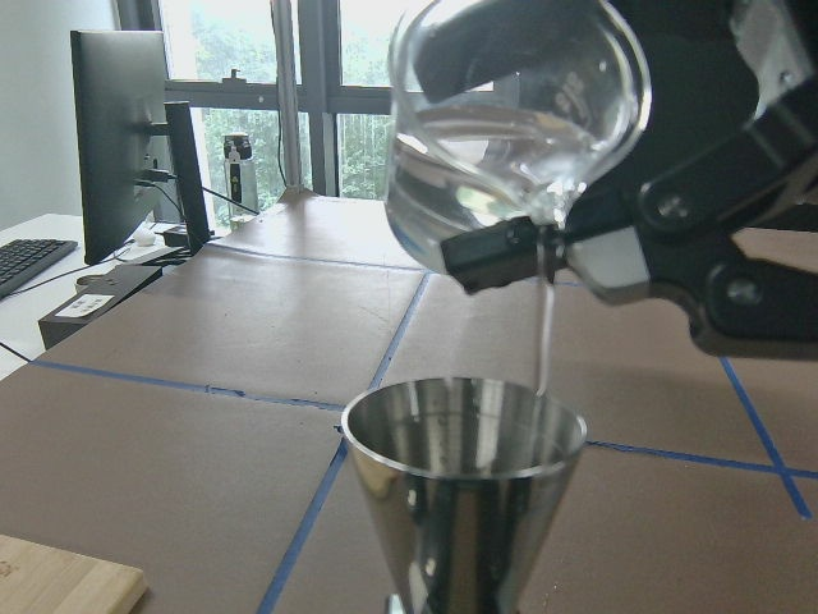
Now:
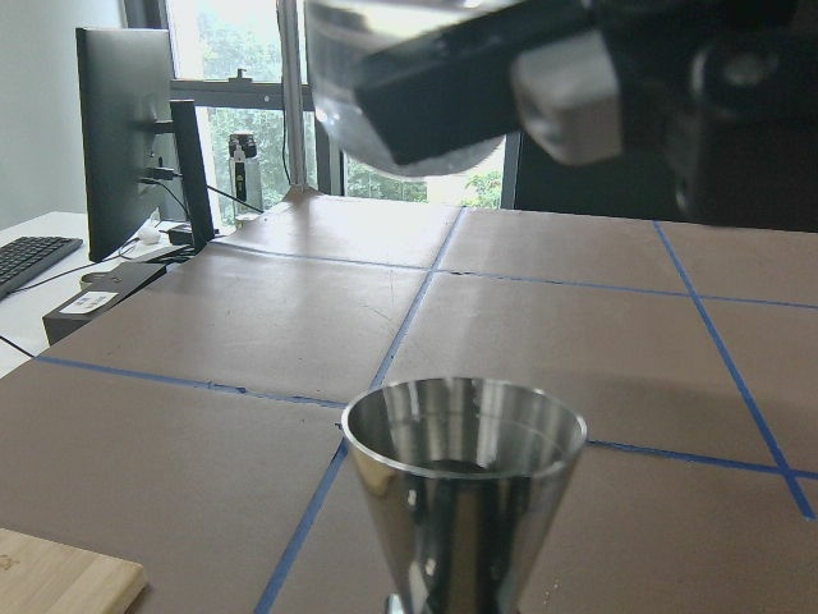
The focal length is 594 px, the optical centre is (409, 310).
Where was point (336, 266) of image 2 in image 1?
[333, 268]
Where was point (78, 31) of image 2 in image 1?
[73, 33]
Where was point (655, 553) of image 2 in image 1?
[653, 553]
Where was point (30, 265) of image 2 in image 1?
[24, 268]
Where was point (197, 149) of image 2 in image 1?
[192, 150]
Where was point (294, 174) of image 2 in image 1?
[289, 175]
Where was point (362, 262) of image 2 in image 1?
[358, 264]
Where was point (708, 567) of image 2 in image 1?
[707, 566]
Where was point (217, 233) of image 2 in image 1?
[213, 234]
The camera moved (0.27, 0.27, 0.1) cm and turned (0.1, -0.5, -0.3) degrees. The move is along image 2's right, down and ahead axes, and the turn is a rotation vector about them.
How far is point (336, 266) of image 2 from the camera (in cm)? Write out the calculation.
In image 1: (333, 268)
Lens distortion: small
Without the rotation = (333, 268) rotated by (-0.1, 0.5, 0.3) degrees = (338, 269)
Shift in y = 269 - 266 = 3 px, too small to triangulate
Depth: about 97.3 cm
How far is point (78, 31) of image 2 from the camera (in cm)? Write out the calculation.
In image 1: (73, 33)
Lens distortion: small
Without the rotation = (73, 33) rotated by (-0.1, 0.5, 0.3) degrees = (82, 34)
Shift in x = 82 - 78 = 4 px, too small to triangulate
Depth: about 74.8 cm
